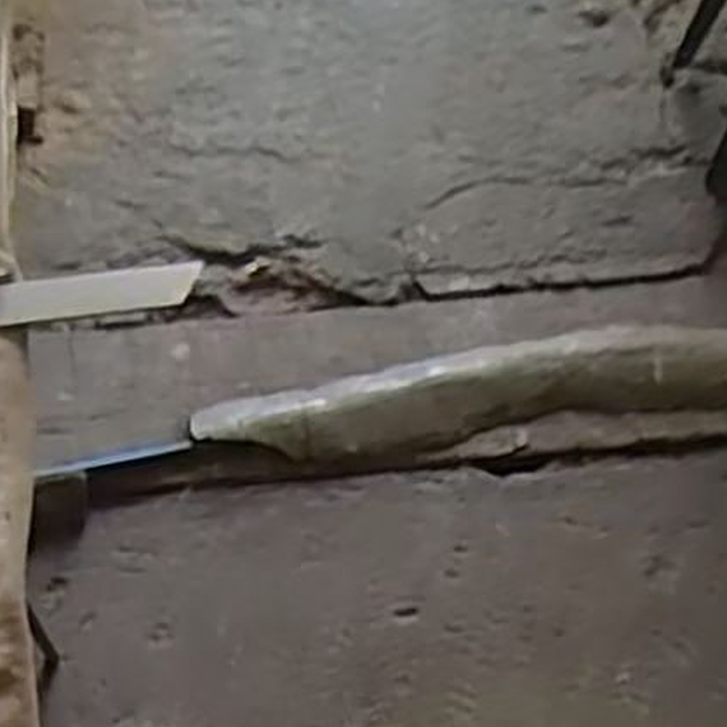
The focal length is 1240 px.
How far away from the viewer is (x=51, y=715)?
1471 millimetres

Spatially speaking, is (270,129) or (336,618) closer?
(336,618)

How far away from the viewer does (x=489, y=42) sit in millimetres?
2242

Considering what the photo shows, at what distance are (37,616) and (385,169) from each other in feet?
3.097

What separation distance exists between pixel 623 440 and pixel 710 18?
0.839 metres

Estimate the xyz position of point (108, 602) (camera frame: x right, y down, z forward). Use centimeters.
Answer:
(-33.0, 30.8, 156.7)

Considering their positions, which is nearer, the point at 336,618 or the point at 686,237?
the point at 336,618

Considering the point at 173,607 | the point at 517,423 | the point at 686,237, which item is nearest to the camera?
the point at 173,607

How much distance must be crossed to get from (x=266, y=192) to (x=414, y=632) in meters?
0.772

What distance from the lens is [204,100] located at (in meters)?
2.097

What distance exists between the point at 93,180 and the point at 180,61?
25.0cm

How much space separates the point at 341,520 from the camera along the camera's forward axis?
5.501 feet

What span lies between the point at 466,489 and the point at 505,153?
637 millimetres

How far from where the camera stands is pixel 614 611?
5.346 ft

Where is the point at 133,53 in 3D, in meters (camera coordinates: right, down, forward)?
(-0.389, -0.515, 2.141)

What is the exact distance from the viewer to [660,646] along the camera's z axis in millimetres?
1609

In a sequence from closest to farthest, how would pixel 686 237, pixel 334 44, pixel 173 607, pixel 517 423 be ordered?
pixel 173 607, pixel 517 423, pixel 686 237, pixel 334 44

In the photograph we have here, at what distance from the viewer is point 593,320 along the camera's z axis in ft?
6.311

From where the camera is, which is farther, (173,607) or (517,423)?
(517,423)

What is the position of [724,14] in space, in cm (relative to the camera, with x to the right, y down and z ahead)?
(58.7, -56.4, 223.1)

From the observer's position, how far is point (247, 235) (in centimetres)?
194.4

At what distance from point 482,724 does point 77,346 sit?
79.0cm

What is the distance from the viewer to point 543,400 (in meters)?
1.804
